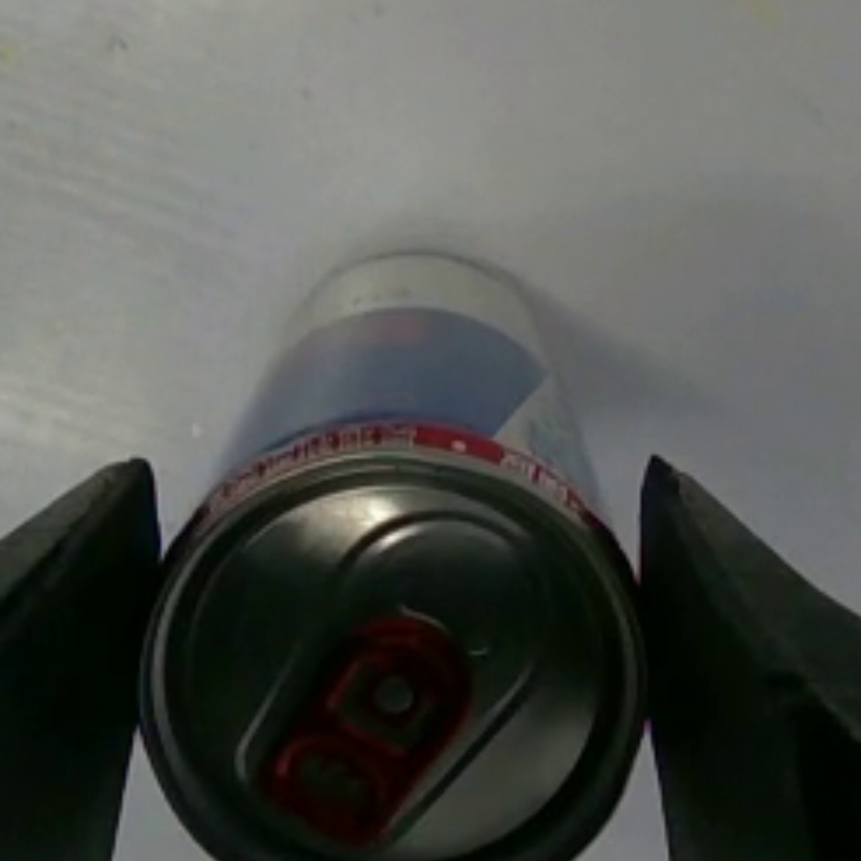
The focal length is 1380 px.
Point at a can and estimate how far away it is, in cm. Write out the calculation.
Pixel: (390, 698)
Edge pixels: (140, 687), (602, 521)
Size in pixels = sqrt((602 - 140)^2 + (687 - 521)^2) = 491 px
True size: about 4.6 cm
Depth = focal length * true size / size in pixels = 1380 * 4.6 / 491 = 12.9 cm
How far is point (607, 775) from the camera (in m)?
0.129
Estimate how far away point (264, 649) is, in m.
0.127
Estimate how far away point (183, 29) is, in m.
0.260
